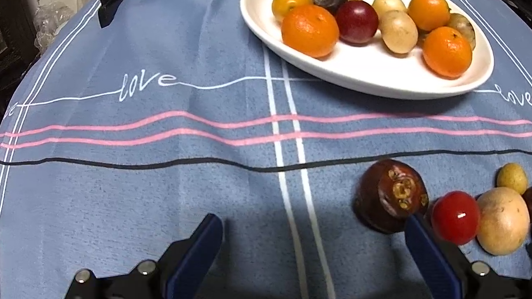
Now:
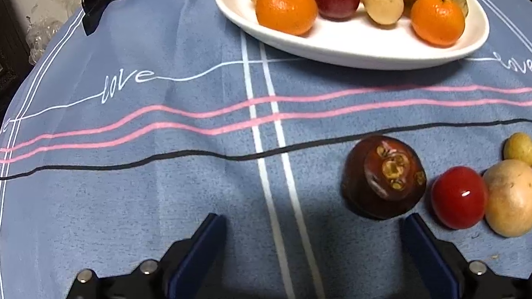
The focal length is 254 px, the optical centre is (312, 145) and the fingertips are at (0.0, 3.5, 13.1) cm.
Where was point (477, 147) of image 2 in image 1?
[474, 174]
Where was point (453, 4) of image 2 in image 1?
[463, 40]
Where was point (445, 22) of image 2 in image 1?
[454, 57]
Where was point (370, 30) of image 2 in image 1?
[385, 57]
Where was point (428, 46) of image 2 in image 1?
[437, 77]
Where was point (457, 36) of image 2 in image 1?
[464, 69]
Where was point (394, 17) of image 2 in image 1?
[408, 47]
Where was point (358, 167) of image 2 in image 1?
[372, 187]
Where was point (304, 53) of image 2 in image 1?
[325, 76]
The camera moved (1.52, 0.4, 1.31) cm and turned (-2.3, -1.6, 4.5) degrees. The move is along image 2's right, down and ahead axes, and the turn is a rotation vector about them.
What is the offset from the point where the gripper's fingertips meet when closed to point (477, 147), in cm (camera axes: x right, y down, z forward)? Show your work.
Match in image 1: (474, 174)
Lens distortion: too large to triangulate
Estimated depth ≈ 13.9 cm
Right of the camera ≈ 10.7 cm
Down from the camera ≈ 0.1 cm
From the fingertips = (right, down, depth) - fingertips = (10.7, 0.1, 13.9) - (0.0, 3.5, 13.1) = (10.7, -3.4, 0.8) cm
Between the fingers? no
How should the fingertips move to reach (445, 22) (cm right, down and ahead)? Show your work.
Match in image 1: (454, 57)
Lens distortion: large, but it mostly cancels out here
Without the rotation = (454, 57) rotated by (2.3, 1.6, -4.5) degrees = (458, 32)
Shift in x = 458 - 445 = 13 px
Pixels from centre = 458 - 312 = 146 px
Depth = (focal length × move right - pixels from centre × move ahead) / shift = (254 × 1.52 - 146 × 1.31) / 13 = (386.08 - 191.26) / 13 = 194.82 / 13 = 15.0 cm
Right of the camera ≈ 9.7 cm
Down from the camera ≈ -8.9 cm
From the fingertips = (right, down, depth) - fingertips = (9.7, -8.9, 15.0) - (0.0, 3.5, 13.1) = (9.7, -12.4, 1.9) cm
Between the fingers? no
